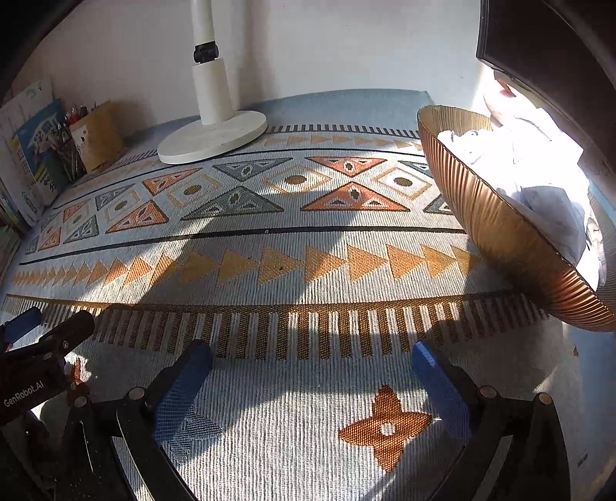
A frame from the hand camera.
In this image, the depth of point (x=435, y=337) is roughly 0.114 meters.
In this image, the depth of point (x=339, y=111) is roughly 0.297 meters.
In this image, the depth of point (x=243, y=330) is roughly 0.118 meters.
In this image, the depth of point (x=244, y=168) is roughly 0.214 meters.
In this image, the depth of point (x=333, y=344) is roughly 0.114 meters.
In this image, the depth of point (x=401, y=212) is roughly 0.172 meters.
